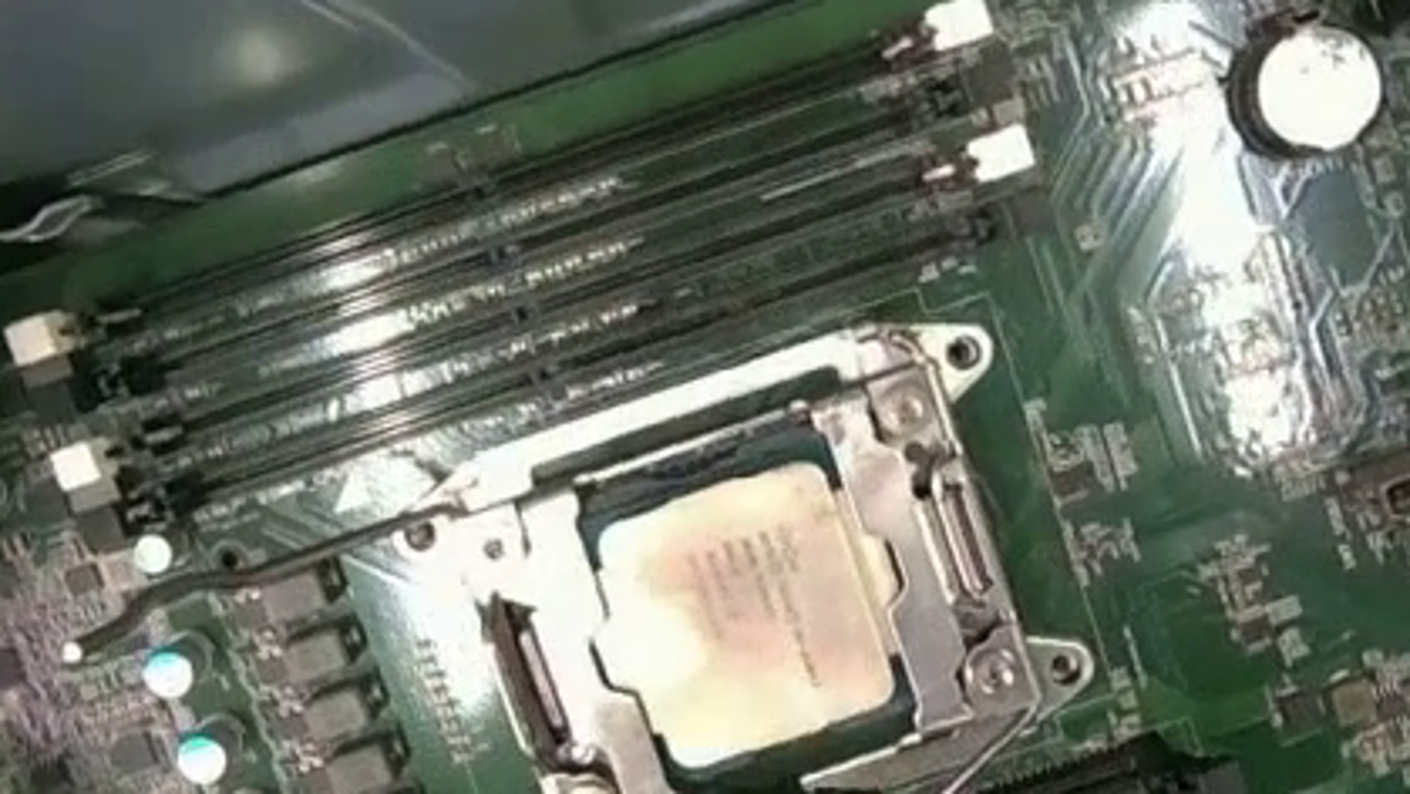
### Using clock directions with 12 straight ahead, is the motherboard at x=994, y=381 nearer 3 o'clock or 9 o'clock for someone behind the camera facing the same way?
3 o'clock

### Turning the camera which way, right or left, would fail to move the motherboard at x=994, y=381 toward the centre of the frame?
left

